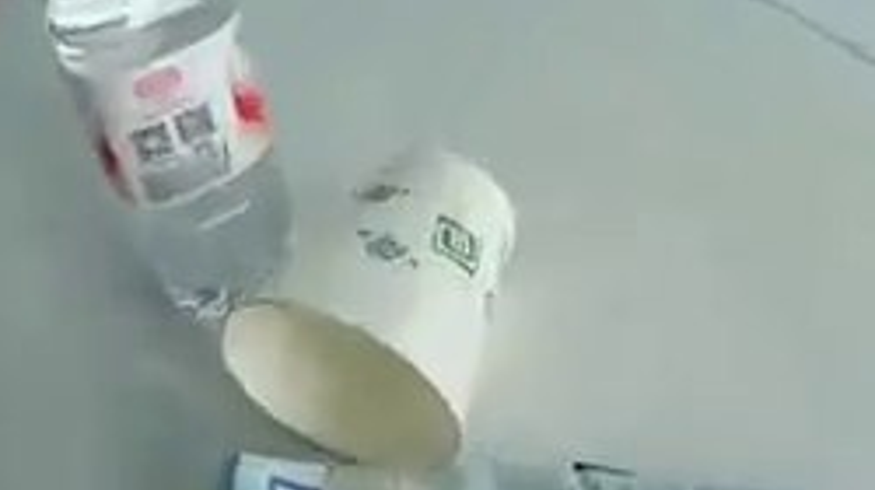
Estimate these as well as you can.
> Looking from the camera, where would a wedge on the paper cup stop it from drifting sideways into the bottle located at (145,19), left or right?
(A) left (B) right
A
> Treated as a south-up map, would the white power strip lie to the south of the paper cup?
(A) no (B) yes
B
> Assuming grippers parked at each side edge of the image and the closer one picks things up, will the right gripper pick up the white power strip?
(A) yes (B) no
A
> If the bottle located at (145,19) were pushed sideways toward the image's nearest edge, would it go right or left?
(A) right (B) left
B
> If the robot finishes with the white power strip and moves on to the paper cup, is its sideways motion in the image to the left or right?
(A) right (B) left
B
